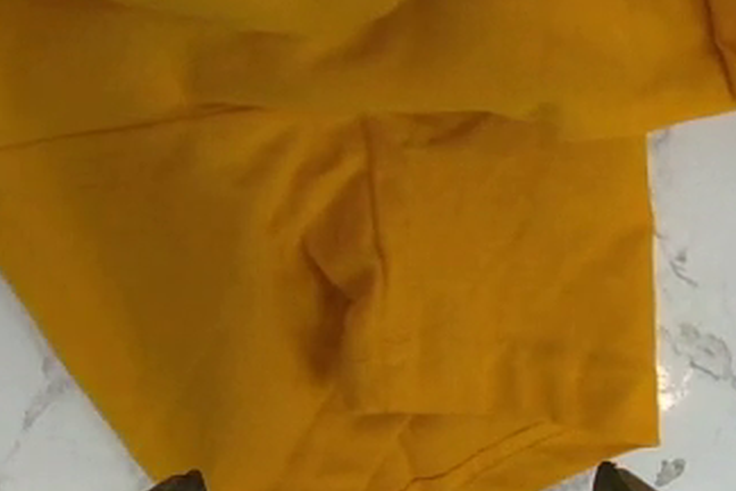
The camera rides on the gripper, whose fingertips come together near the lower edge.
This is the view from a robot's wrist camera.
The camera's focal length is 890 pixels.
the cloth at pixel (289, 107) along-axis distance ahead of gripper	94 millimetres
hand lateral shift for the cloth at pixel (289, 107)	25 millimetres to the left
